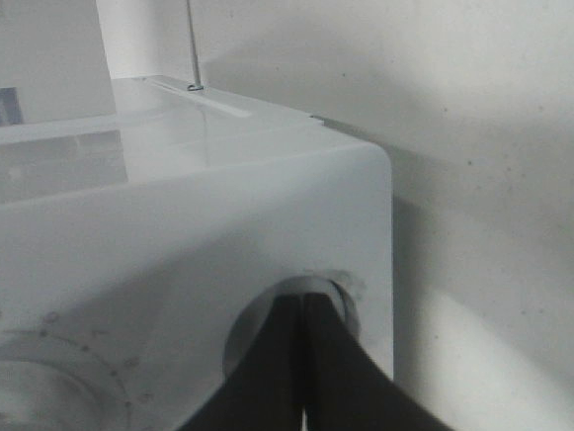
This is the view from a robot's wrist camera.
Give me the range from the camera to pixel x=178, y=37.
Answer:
36.1 cm
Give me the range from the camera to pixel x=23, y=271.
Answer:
9.0 cm
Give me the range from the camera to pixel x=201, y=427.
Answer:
6.6 cm
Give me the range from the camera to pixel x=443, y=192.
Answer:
12.9 cm
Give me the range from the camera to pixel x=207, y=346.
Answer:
10.9 cm
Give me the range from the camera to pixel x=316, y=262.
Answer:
11.4 cm
